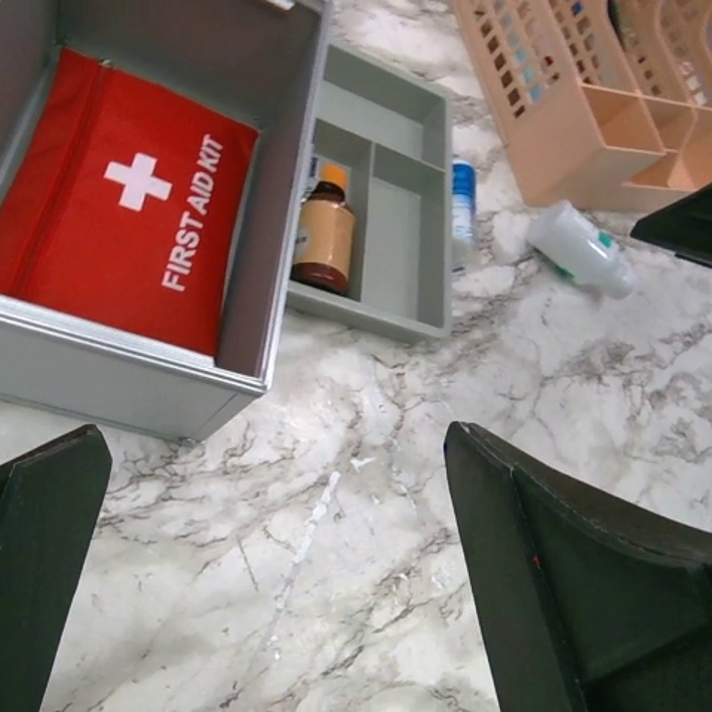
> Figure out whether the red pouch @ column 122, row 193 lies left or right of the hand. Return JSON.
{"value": "left"}
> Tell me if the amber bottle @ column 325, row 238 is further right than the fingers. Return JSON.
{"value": true}
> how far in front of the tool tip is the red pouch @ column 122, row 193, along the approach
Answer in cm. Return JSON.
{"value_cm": 20.7}
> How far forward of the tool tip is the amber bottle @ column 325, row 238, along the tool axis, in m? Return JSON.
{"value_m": 0.219}
